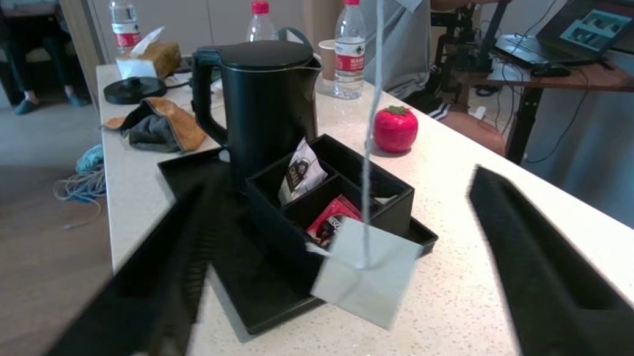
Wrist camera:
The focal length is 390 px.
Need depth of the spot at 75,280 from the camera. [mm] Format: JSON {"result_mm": 1538}
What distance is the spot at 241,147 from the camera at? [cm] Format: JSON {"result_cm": 52.4}
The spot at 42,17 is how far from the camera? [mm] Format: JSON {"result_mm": 3011}
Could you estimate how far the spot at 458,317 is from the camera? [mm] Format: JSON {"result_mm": 379}
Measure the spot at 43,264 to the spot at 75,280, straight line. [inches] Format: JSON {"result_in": 8.8}
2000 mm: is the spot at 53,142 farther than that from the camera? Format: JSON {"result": true}
